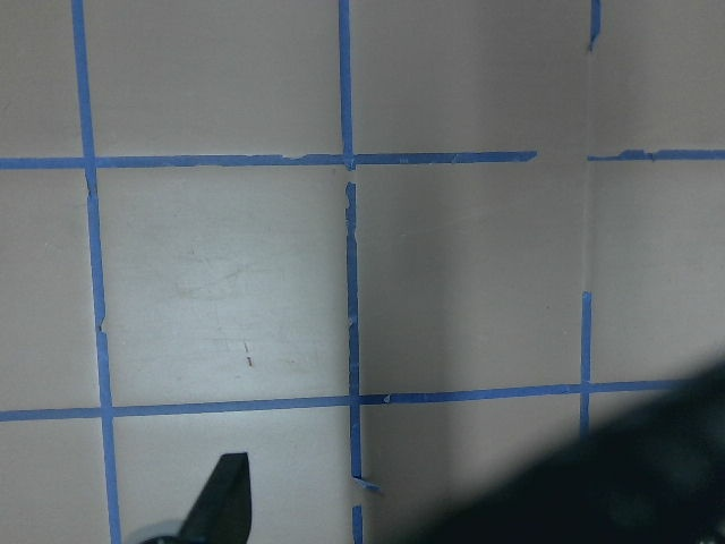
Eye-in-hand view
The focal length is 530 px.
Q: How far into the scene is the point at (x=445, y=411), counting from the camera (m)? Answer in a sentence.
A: The point at (x=445, y=411) lies at roughly 0.542 m from the camera.
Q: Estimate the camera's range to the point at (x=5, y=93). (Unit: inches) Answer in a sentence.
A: In this image, the depth of the point at (x=5, y=93) is roughly 18.6 in.
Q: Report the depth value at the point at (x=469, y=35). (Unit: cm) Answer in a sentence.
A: From where the picture was taken, the point at (x=469, y=35) is about 50.2 cm away.
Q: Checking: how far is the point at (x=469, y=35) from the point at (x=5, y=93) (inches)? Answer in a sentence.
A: A straight line from the point at (x=469, y=35) to the point at (x=5, y=93) would be 17.0 in long.
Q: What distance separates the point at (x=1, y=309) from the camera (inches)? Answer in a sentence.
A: The range from the camera to the point at (x=1, y=309) is 19.4 in.
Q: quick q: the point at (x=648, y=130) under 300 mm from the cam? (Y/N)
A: N
